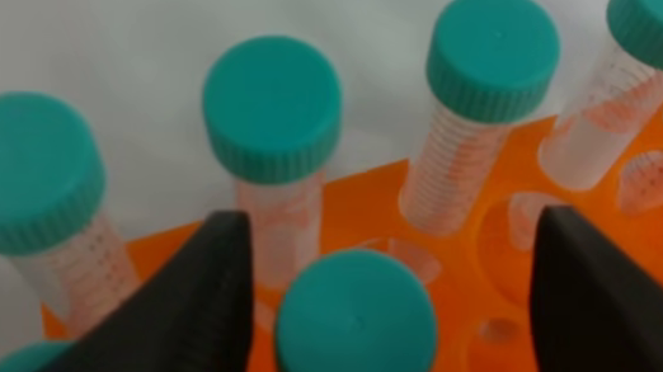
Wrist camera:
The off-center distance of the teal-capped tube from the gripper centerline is 6 millimetres left.
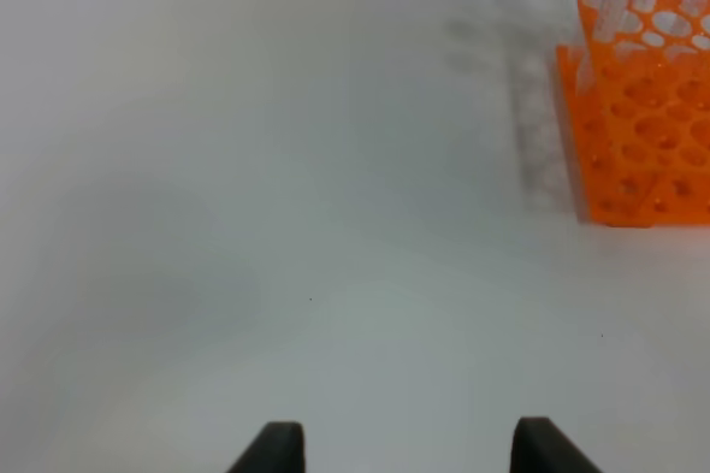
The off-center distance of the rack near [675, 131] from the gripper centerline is 184 millimetres right.
